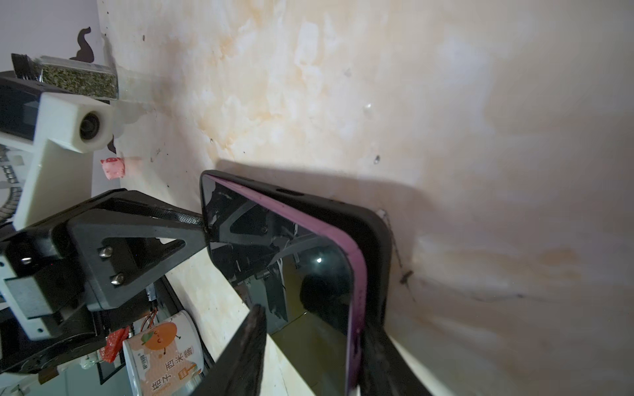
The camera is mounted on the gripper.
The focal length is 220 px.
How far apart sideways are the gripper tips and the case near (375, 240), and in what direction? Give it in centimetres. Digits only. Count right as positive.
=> 2.7
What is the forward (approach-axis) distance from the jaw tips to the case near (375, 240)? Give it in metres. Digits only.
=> 0.005
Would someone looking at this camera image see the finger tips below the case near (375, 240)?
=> yes
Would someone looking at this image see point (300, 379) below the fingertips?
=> yes
